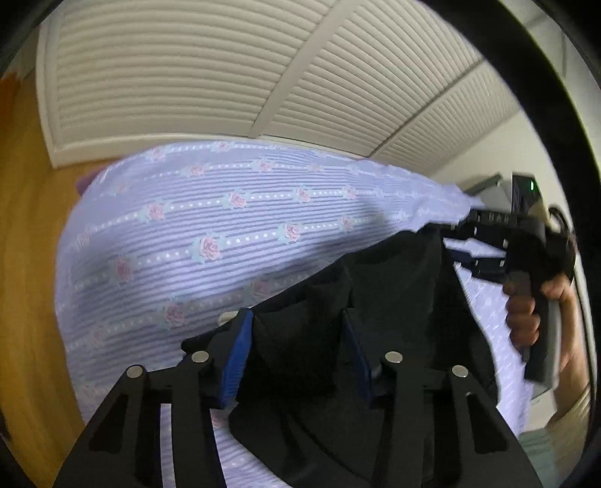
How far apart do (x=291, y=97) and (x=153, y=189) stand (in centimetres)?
87.9

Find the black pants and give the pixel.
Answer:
(376,300)

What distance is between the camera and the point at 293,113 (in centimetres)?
95.1

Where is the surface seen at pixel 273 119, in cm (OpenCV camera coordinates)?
(-11.1, -65.7, 95.2)

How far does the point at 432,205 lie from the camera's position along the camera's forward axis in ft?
1.874

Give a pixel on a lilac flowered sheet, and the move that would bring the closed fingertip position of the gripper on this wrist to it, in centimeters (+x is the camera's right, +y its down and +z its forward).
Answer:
(225, 225), offset (-8.8, -7.3, 14.4)

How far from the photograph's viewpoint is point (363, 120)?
1097 mm

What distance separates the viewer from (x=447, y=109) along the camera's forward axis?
3.292ft

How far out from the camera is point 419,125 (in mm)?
1168

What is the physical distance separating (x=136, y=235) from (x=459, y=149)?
233.2 cm

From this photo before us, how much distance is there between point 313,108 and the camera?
94.3 centimetres

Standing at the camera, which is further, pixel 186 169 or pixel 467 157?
pixel 467 157

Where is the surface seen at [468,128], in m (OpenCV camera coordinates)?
(1.357, -1.010, 1.212)

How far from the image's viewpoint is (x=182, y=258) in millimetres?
230

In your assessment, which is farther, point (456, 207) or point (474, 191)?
point (474, 191)

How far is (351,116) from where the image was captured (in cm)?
105.3

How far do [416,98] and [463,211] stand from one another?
2.315 feet

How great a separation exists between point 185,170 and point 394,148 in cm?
157.3

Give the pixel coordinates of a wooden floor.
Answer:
(26, 263)
